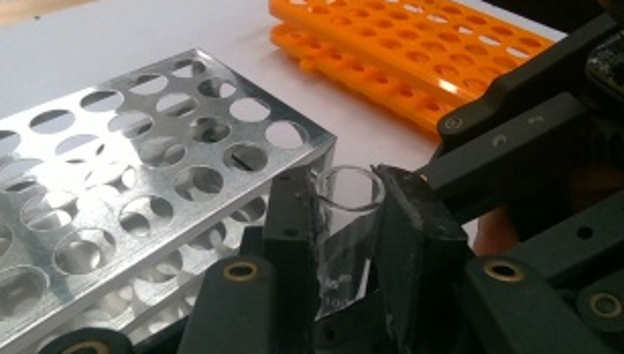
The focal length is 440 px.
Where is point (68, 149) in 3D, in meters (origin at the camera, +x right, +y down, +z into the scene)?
(-0.096, -0.011, 0.170)

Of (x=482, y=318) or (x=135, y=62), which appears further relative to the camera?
(x=135, y=62)

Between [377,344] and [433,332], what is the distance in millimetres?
11

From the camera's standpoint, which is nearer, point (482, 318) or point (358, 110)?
point (482, 318)

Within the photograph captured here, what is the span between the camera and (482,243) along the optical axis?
0.14 meters

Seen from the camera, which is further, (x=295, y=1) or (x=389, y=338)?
(x=295, y=1)

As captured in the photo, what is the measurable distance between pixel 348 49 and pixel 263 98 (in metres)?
0.14

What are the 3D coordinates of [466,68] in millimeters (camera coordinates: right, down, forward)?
(103, -72, 299)

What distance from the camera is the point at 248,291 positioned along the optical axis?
68mm

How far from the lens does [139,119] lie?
18.8 cm

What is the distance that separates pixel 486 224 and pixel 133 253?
0.11 meters

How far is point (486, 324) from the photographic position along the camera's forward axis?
6.5cm

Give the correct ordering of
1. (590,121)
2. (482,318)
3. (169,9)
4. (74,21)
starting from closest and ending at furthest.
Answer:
(482,318)
(590,121)
(74,21)
(169,9)

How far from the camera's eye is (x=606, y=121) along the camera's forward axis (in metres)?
0.11

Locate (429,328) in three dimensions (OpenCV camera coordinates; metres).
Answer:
(0.022, 0.029, 0.082)

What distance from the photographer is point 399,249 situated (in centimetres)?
8.6

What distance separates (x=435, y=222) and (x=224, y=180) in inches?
4.02

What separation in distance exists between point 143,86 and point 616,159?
0.19 m

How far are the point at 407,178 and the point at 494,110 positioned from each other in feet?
0.13

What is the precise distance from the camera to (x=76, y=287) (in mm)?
130

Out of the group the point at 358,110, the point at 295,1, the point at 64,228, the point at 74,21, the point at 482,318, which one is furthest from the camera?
the point at 74,21

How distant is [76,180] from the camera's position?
0.16 meters

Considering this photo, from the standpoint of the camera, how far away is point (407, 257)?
8.2cm
